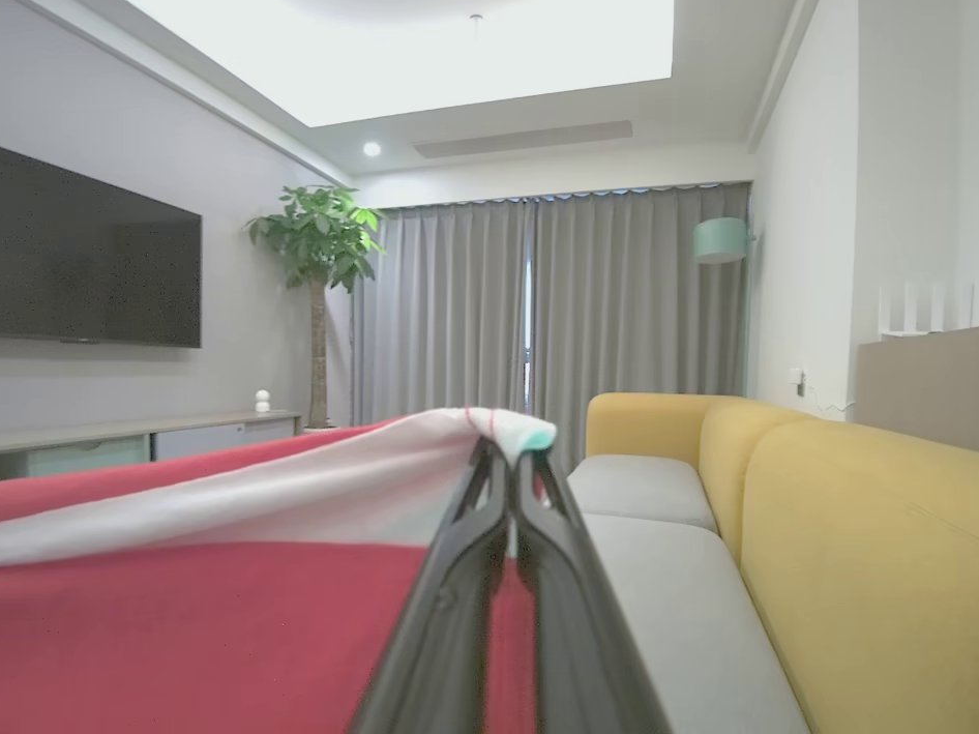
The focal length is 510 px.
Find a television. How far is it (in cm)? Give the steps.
Location: (43, 254)
Endpoints: (43, 338), (54, 166)
Size in pixels = √((54 − 43)² + (338 − 166)²) = 172 px
Actual size ≈ 69.7 cm
Depth = focal length × actual size / size in pixels = 510 × 69.7 / 172 = 206.7 cm
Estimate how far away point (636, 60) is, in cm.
256.0
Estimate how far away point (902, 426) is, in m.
1.196
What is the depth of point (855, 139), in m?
1.490
